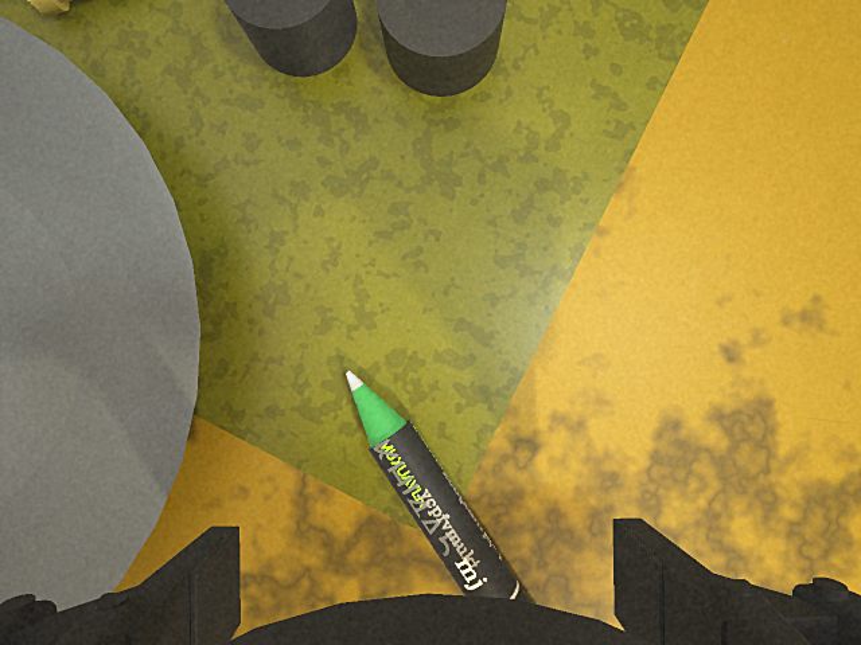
In the eye-in-hand camera, how far vertically is the spot at (279,227) from the gripper's approach line?
[A] down: 91 millimetres
[B] up: 91 millimetres
B

left or right to line up w/ the spot at (279,227)?
[A] left
[B] right
A

How far are you from the cylinder at (441,42)? Measure from the fingertips.
[A] 66 millimetres
[B] 299 millimetres
[C] 140 millimetres
C

Closer to the jaws, the marker at (433,500) or is it the spot at (151,195)?
[A] the spot at (151,195)
[B] the marker at (433,500)
B

how far do I still have to push forward to be even with the spot at (510,246)
[A] 40 millimetres
[B] 23 millimetres
A

Does pointing the jaws straight at the spot at (510,246) require an upward or a downward shift in the gripper camera image?
[A] down
[B] up
B

remaining gripper advance to the spot at (279,227)?
[A] 44 millimetres
[B] 15 millimetres
[C] 25 millimetres
A

